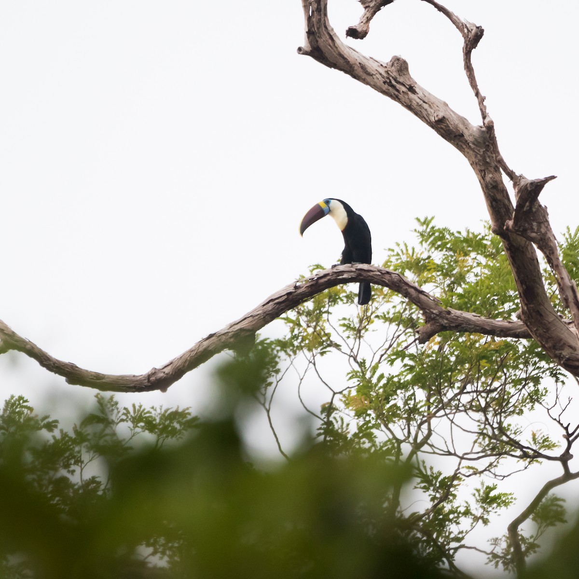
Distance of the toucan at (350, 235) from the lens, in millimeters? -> roughly 3665 mm
